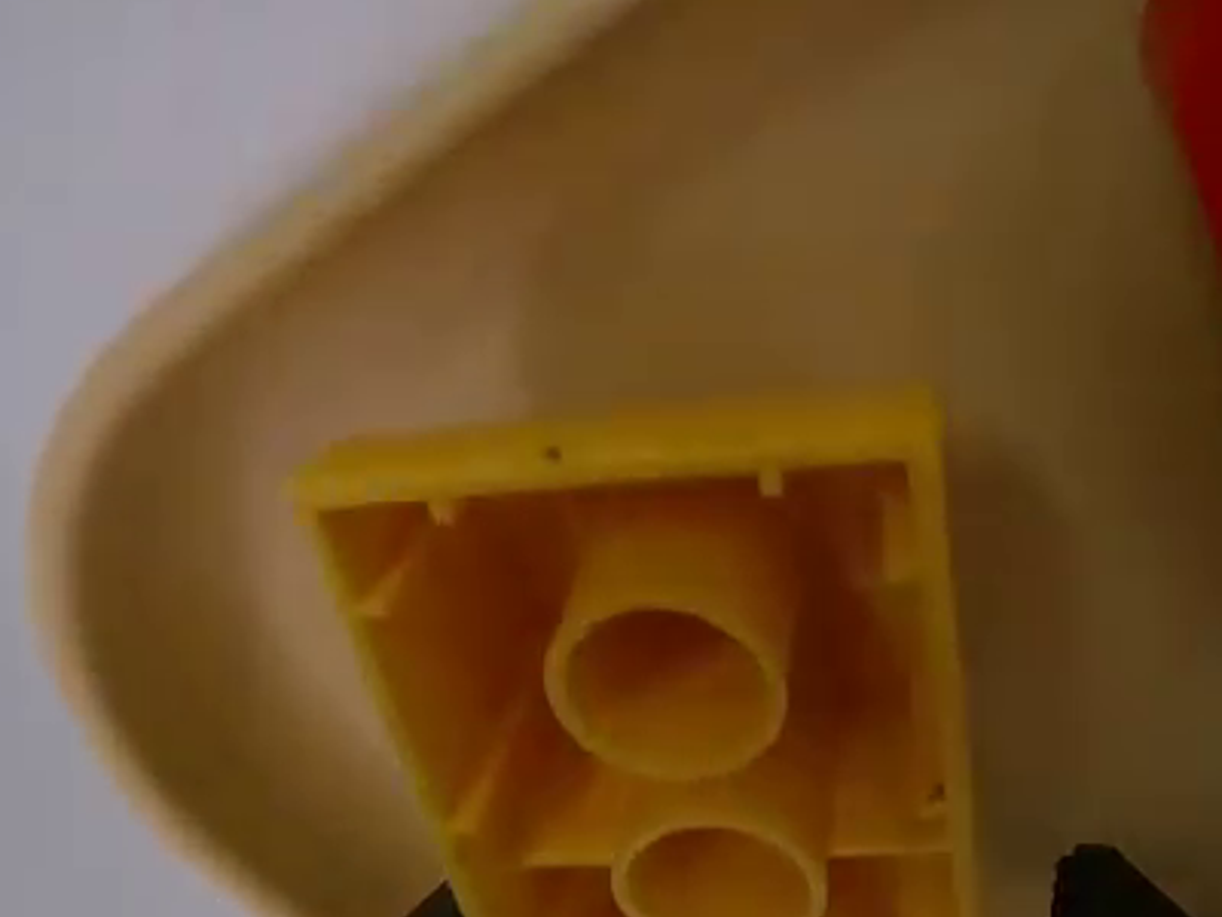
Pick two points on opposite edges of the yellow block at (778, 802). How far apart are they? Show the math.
Physical span ≈ 3.0 cm
Endpoints: (437, 832), (966, 786)
Span in pixels = √((966 − 437)² + (832 − 786)²) = 531 px
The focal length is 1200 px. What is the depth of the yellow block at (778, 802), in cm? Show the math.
Distance = focal length × physical span / span in pixels = 1200 × 3.0 / 531 = 6.8 cm
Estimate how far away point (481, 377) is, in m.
0.079
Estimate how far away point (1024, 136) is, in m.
0.067
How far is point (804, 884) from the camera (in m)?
0.073
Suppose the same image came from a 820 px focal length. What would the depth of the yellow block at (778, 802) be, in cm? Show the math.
Distance = focal length × physical span / span in pixels = 820 × 3.0 / 531 = 4.6 cm
